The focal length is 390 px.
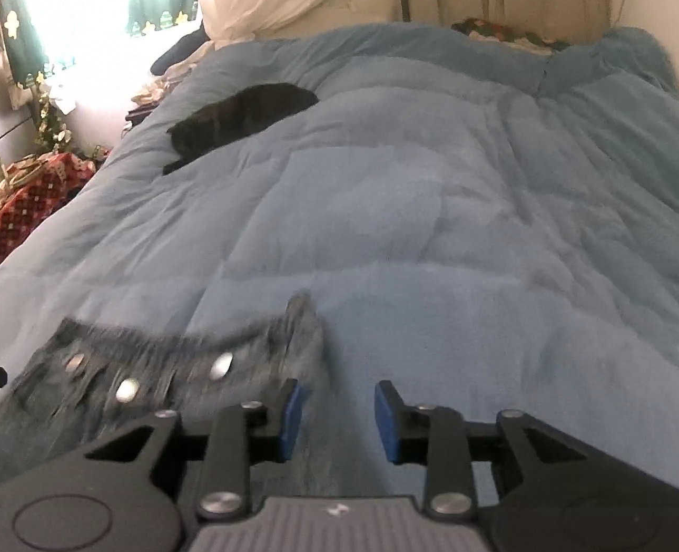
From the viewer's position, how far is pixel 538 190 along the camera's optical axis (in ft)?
1.789

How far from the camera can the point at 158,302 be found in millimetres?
386

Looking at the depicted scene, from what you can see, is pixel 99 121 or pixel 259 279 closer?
pixel 259 279

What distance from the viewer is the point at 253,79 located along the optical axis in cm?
109.7

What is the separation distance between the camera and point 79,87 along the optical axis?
1786 millimetres

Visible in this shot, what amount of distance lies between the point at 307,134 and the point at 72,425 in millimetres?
574

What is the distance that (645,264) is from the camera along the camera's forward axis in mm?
399

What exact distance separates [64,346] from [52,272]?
245 millimetres

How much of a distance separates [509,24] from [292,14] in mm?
834

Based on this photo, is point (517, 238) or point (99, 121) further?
point (99, 121)

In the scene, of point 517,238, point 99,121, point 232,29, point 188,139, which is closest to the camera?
point 517,238

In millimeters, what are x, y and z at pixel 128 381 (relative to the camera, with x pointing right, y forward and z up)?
(-176, 284, -86)

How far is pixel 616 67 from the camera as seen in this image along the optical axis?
73.8 cm

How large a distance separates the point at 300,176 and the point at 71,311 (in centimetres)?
35.7

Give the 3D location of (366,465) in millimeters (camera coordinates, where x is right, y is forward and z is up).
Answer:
(15, 197, -103)

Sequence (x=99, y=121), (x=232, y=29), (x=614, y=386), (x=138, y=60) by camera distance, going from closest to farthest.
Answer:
(x=614, y=386) → (x=232, y=29) → (x=138, y=60) → (x=99, y=121)

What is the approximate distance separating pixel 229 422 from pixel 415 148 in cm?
52.7

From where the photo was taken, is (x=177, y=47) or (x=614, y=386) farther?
(x=177, y=47)

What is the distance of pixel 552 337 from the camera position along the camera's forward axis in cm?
23.9

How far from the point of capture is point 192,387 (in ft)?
0.870

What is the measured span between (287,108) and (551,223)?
0.633 m

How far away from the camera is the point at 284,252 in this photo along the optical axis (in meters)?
0.390

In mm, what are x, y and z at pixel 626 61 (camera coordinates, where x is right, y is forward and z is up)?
(764, 722, 587)
